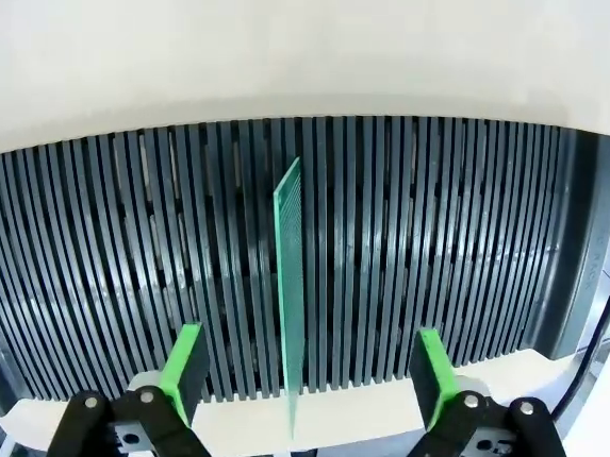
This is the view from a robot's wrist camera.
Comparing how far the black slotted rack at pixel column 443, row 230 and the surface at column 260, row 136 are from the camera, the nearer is the surface at column 260, row 136.
